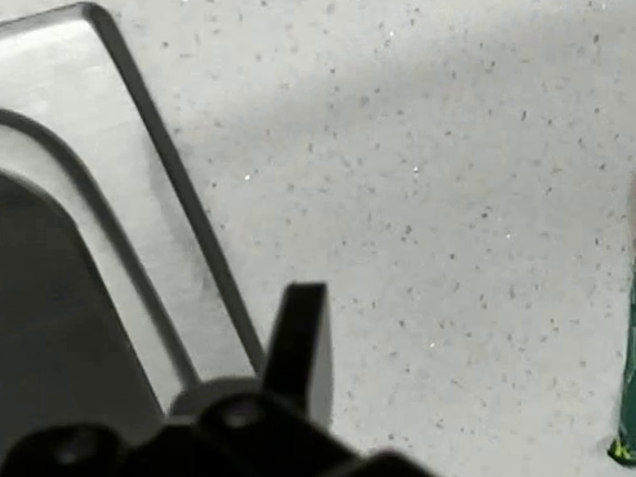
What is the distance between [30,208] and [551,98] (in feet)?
0.697

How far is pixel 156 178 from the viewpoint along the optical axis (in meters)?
0.373

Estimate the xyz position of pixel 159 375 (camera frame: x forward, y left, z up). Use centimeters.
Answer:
(40.6, 6.6, -5.8)

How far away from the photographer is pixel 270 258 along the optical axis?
38.6cm

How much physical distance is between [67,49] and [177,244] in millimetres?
85

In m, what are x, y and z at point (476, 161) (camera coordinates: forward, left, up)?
(0.370, -0.063, 0.031)

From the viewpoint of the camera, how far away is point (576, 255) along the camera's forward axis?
1.259 feet

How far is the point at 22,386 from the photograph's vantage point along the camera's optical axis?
0.460 m

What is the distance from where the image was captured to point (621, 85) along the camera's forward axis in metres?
0.359

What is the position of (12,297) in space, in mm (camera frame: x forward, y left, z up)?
(432, 134, -26)

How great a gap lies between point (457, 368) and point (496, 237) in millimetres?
61

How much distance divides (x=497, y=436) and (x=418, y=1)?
19.2 cm

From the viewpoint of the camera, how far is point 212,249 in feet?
1.253

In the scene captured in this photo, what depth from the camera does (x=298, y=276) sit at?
15.27 inches

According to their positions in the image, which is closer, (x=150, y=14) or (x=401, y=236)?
(x=150, y=14)

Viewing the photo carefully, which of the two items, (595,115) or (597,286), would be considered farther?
(597,286)

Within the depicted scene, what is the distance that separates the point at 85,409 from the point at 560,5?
10.90 inches

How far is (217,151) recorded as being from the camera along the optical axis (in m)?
0.371

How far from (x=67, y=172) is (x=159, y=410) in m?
0.112

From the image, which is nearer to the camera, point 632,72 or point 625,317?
point 632,72

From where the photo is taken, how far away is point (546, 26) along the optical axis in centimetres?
35.2
